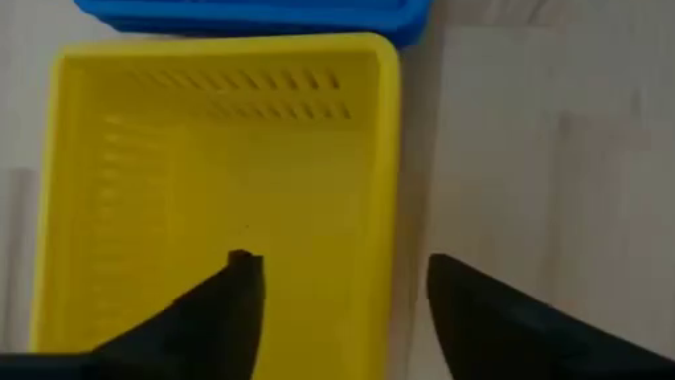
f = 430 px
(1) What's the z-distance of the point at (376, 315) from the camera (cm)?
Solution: 12.4 centimeters
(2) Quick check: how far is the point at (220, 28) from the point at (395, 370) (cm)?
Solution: 15.8 centimeters
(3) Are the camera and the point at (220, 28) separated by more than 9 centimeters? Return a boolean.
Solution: true
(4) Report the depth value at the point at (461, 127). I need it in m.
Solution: 0.192 meters
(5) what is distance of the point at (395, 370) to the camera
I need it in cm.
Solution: 19.1 centimeters
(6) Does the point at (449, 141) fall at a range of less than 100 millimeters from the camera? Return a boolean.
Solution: false
